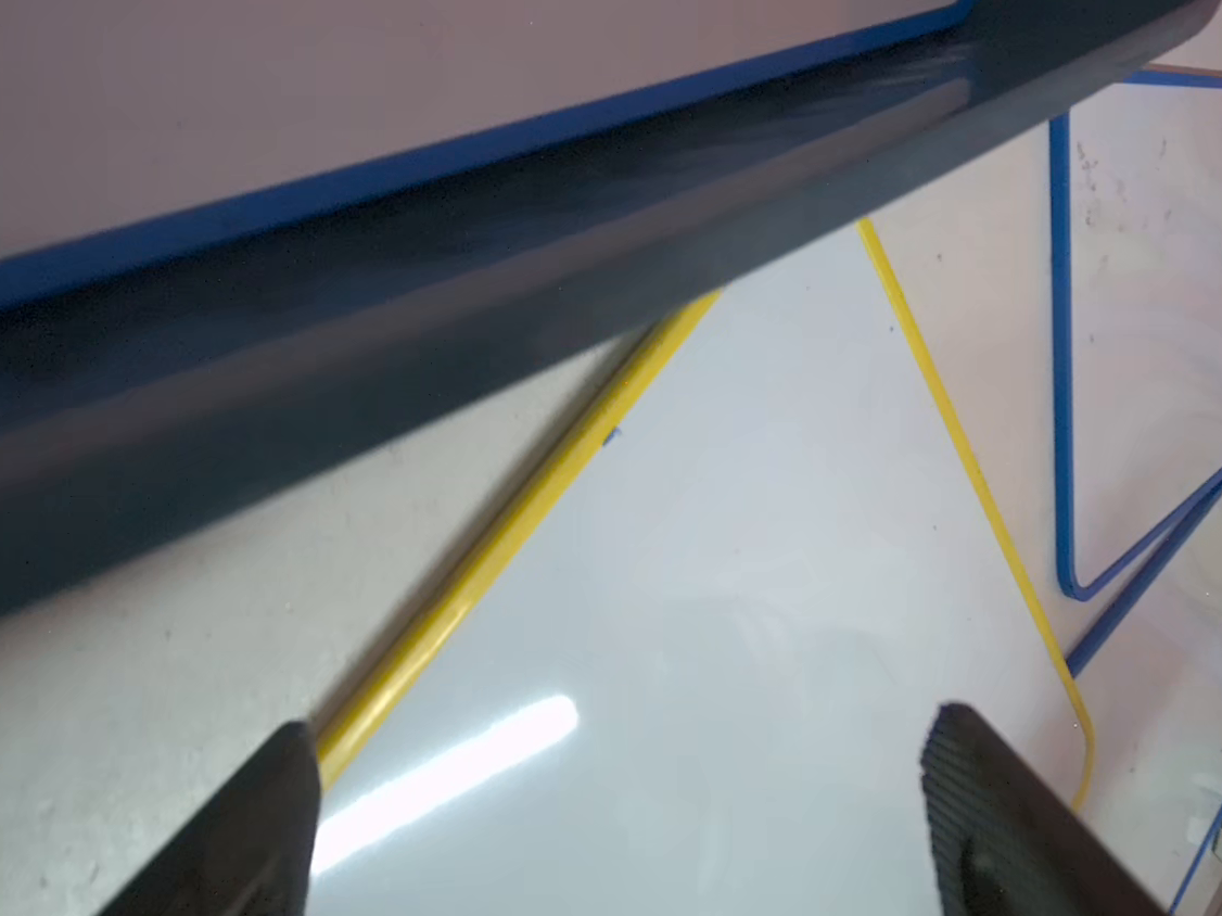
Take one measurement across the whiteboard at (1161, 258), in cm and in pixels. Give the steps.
True size ≈ 21.0 cm
Edge pixels: (1161, 74), (1161, 532)
Size in pixels = 532 - 74 = 458 px
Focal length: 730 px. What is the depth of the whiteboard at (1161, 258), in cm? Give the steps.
Distance from the camera = focal length × true size / size in pixels = 730 × 21.0 / 458 = 33.5 cm
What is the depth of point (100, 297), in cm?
9.9
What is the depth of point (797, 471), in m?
0.204
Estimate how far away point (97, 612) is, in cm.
11.0
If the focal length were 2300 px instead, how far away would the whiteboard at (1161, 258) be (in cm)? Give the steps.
Distance from the camera = focal length × true size / size in pixels = 2300 × 21.0 / 458 = 105.5 cm
